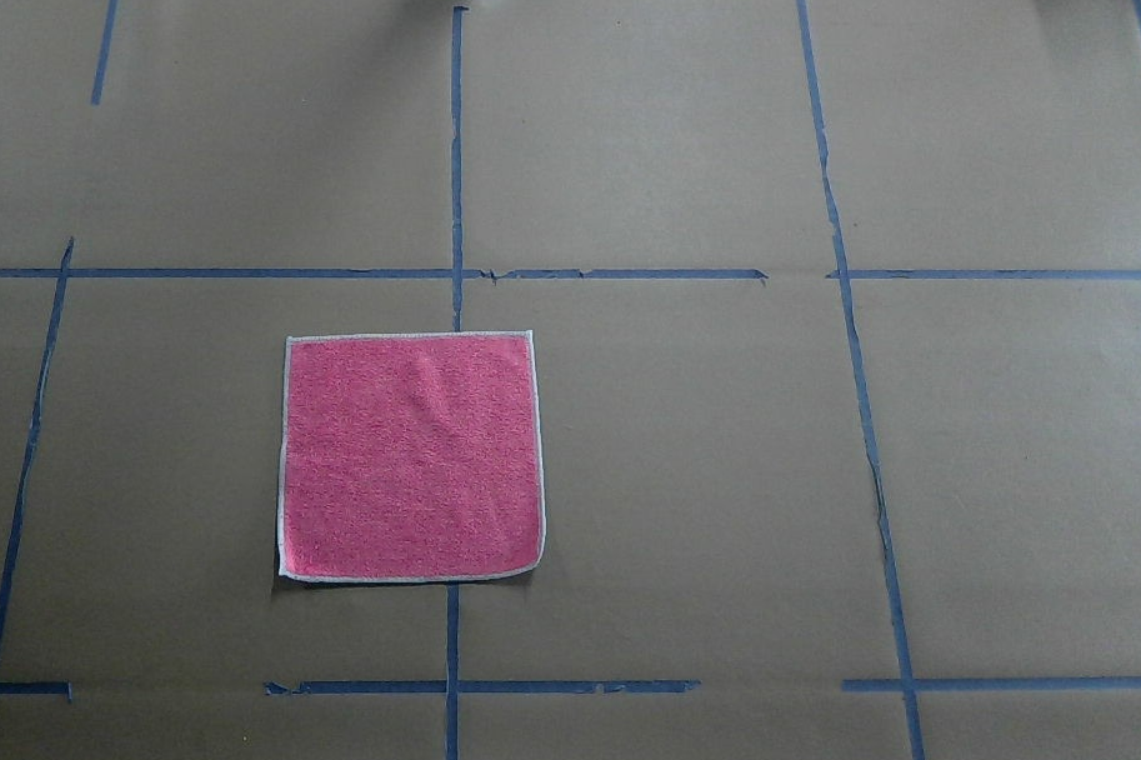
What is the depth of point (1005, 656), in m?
0.767
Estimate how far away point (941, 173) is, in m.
0.943
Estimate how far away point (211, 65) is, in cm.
98.8
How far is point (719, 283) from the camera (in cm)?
89.6
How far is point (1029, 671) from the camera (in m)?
0.764
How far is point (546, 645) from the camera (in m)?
0.766
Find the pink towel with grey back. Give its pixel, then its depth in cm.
(404, 456), 82.5 cm
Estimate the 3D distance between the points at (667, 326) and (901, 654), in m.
0.363
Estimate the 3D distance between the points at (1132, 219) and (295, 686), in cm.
97.6
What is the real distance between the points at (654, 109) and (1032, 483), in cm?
53.6
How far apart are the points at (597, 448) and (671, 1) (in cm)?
55.4
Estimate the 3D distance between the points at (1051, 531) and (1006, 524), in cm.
4.1
